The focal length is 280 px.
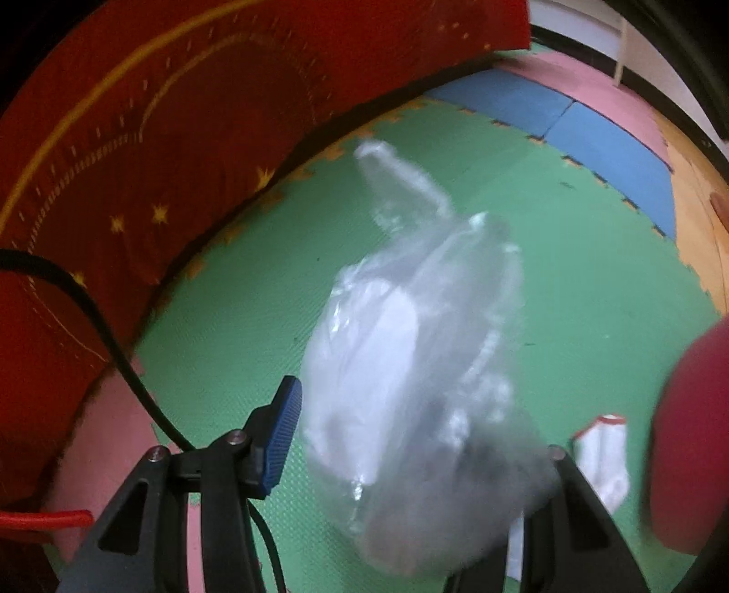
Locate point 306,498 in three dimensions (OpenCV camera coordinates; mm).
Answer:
(-33, 131, 163)

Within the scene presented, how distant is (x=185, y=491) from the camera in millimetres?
63

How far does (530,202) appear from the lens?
229 millimetres

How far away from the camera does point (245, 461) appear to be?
6.8cm

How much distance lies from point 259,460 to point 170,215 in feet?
0.81

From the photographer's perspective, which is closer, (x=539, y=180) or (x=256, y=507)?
(x=256, y=507)

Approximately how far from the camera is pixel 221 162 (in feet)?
0.69

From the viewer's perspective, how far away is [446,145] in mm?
285

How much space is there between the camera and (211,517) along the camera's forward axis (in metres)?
0.04

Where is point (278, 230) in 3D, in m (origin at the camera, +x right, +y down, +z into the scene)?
(-0.076, -0.083, 0.269)

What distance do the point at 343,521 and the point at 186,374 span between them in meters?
0.18

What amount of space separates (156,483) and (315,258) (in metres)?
0.21

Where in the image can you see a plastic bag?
(410, 356)

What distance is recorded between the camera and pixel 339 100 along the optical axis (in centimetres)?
26.5

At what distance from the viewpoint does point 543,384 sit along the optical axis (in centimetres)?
16.4

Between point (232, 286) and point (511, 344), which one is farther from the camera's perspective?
point (232, 286)

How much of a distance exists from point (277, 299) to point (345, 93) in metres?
0.26

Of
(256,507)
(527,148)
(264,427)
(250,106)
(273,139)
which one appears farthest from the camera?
(527,148)
